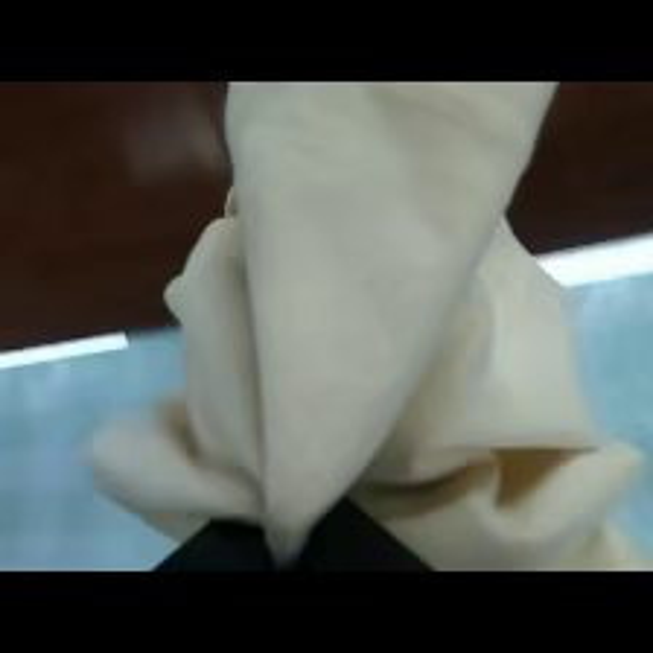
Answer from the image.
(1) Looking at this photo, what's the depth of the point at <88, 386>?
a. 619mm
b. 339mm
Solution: a
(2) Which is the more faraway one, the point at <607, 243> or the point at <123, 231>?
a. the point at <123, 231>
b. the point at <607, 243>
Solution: a
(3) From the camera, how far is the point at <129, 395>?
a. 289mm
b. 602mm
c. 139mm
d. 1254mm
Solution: b
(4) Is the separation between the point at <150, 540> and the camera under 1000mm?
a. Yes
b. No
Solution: a
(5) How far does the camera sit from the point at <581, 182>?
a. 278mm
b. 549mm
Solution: b
